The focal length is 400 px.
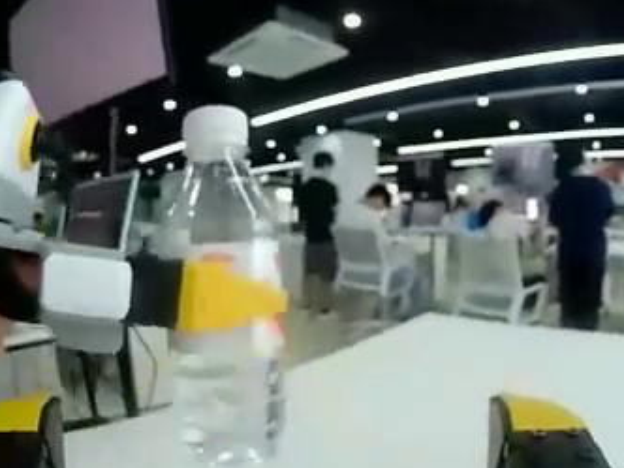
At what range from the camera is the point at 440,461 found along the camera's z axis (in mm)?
418

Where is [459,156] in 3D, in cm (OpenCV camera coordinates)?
(234.0, -119.6, 591.8)

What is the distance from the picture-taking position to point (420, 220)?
11.906 feet

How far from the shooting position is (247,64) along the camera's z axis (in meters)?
3.444

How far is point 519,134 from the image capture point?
5630 mm

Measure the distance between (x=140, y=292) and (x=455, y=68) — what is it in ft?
14.707

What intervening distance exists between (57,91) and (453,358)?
3.253 ft

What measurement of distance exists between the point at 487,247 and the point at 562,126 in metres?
4.661

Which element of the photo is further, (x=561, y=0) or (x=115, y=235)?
(x=561, y=0)

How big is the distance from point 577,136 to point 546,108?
2.429 feet

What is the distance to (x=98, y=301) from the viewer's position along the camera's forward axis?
0.120 m

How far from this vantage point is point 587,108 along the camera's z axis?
16.518 ft

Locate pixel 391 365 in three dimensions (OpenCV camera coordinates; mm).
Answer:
(163, 262, 760)

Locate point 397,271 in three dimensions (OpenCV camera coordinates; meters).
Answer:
(0.689, 0.300, 3.151)

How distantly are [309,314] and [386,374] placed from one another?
3.639 metres

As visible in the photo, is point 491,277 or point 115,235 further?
point 491,277

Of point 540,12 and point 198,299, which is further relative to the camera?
point 540,12

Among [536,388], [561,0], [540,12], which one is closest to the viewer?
[536,388]

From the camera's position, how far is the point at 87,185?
788 millimetres

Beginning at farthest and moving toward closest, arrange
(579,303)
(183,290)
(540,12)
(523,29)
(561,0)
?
(523,29) → (540,12) → (561,0) → (579,303) → (183,290)

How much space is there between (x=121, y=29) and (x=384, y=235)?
2.565 m

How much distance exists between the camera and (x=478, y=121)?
5.796m

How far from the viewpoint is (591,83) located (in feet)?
12.785
